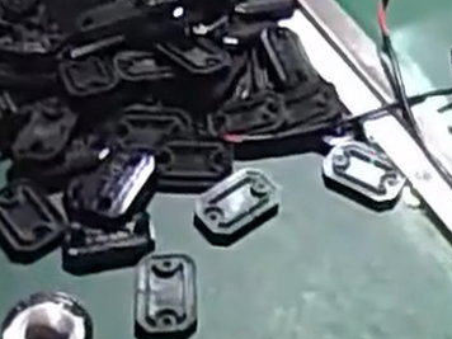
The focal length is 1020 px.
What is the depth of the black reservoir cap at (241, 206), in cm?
51.3
